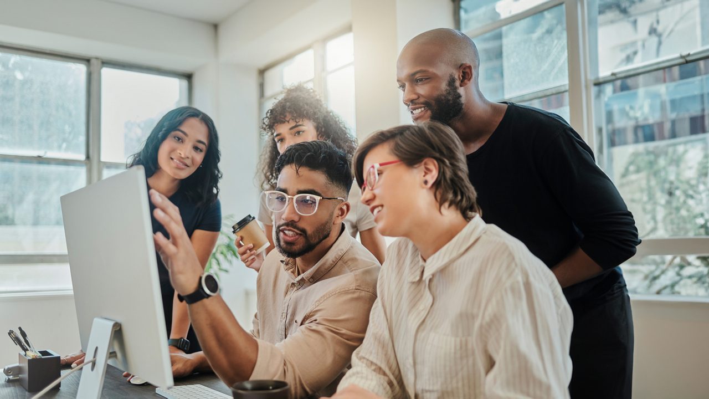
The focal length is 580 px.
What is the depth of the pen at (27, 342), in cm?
166.4
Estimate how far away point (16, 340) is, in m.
1.661
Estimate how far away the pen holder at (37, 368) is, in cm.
152.0
